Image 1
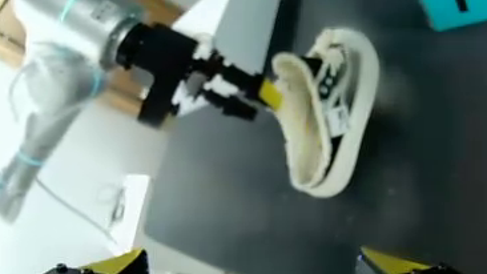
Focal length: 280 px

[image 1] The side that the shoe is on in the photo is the right.
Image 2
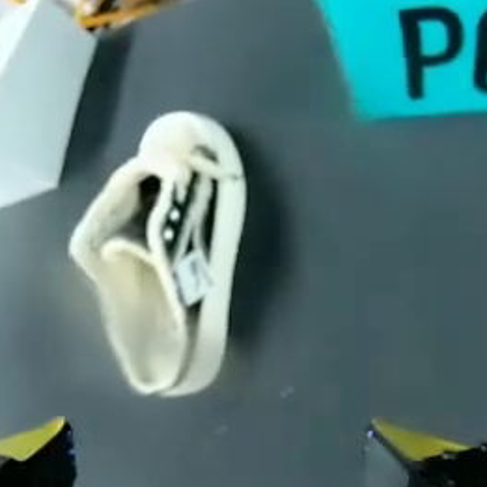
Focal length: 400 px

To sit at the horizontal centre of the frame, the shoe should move right.
